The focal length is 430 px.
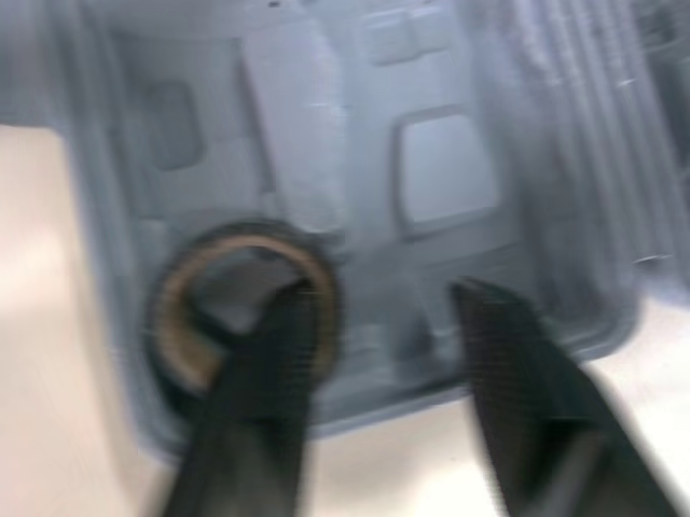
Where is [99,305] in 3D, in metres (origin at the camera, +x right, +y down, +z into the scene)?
(-0.053, 0.011, 0.090)

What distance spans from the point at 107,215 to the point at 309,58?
0.062 metres

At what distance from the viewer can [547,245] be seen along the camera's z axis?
10.9cm

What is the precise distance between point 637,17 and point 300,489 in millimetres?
146

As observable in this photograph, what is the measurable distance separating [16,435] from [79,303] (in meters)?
0.034

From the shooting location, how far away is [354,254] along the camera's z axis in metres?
0.105

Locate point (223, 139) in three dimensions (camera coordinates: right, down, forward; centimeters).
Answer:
(-3.1, -2.9, 10.5)

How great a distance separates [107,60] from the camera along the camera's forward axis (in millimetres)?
102

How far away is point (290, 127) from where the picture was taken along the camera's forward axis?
10.5 cm

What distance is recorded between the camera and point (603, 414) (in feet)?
0.200

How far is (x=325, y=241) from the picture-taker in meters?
0.104

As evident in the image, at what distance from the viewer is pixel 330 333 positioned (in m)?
0.092

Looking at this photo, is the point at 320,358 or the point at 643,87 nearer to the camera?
the point at 320,358

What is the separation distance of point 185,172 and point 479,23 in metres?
0.088

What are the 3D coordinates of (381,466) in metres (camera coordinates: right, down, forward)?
(0.008, 0.051, 0.102)

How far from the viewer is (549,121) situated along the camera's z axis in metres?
0.107

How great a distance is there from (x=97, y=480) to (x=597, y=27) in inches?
6.51

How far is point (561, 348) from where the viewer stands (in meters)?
0.071
